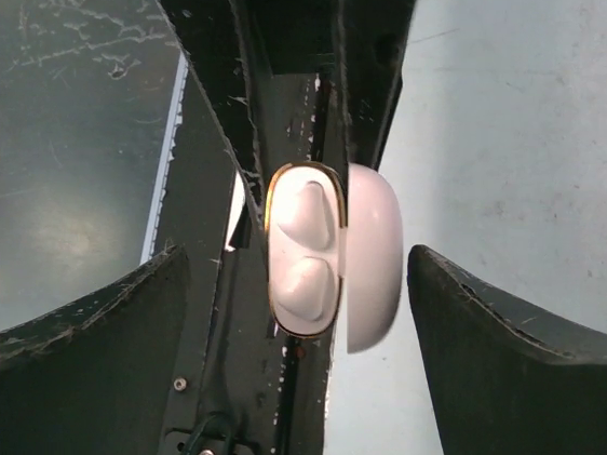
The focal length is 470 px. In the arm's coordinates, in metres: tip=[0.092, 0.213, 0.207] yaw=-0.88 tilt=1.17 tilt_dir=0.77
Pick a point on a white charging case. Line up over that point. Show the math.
White charging case: at (334, 258)
Spot straight below the gripper: (296, 256)
Error right in the picture ≈ 0.014 m
Error up in the picture ≈ -0.004 m
Picture right, in the arm's axes = (cos(yaw), sin(yaw)) = (cos(-0.88), sin(-0.88)) = (0.637, -0.771)
Picture up, in the arm's axes = (-sin(yaw), cos(yaw)) = (0.771, 0.637)
Move = error right × picture right + error up × picture up = 0.014 × (0.637, -0.771) + (-0.004) × (0.771, 0.637) = (0.006, -0.013) m
New position = tip + move = (0.092, 0.213) + (0.006, -0.013) = (0.098, 0.200) m
Length of the move = √(0.006² + (-0.013)²) = 0.014 m
Already lined up (within 0.02 m)? 0.014 < 0.02, so yes
